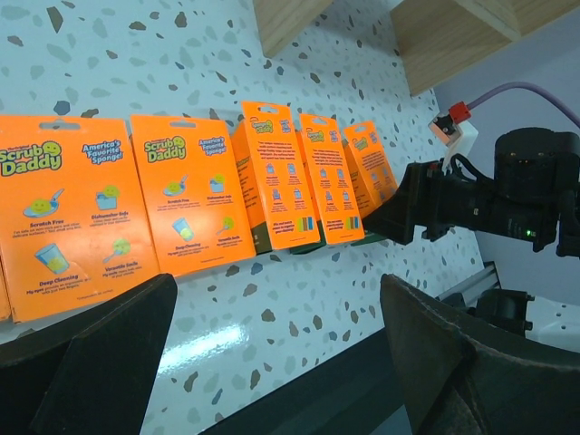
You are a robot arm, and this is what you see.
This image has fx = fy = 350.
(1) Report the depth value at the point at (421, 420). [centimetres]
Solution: 10.1 centimetres
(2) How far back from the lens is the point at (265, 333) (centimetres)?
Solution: 40.5 centimetres
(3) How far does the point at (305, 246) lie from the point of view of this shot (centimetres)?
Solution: 41.4 centimetres
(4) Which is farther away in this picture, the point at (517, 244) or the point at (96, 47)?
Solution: the point at (517, 244)
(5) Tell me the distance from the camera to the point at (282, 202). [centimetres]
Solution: 37.4 centimetres
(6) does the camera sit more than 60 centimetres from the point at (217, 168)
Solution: no
